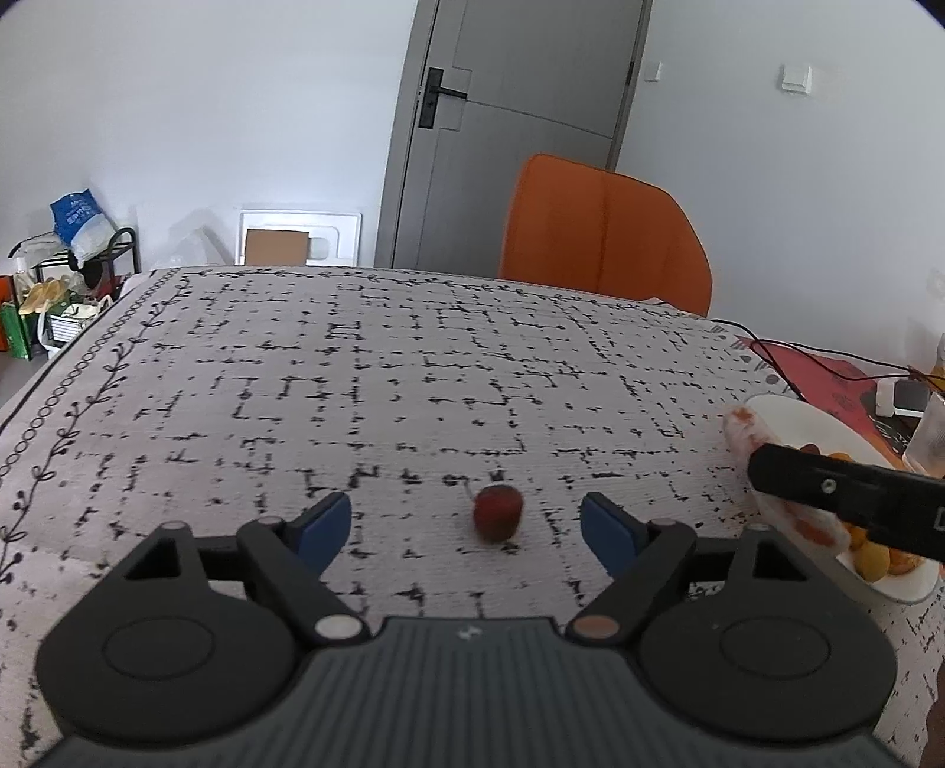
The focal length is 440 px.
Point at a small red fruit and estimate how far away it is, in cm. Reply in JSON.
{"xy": [497, 513], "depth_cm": 18.0}
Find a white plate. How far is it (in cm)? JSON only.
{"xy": [795, 422], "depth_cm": 28.3}
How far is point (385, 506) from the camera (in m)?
0.192
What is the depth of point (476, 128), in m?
1.384
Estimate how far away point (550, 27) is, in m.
1.179
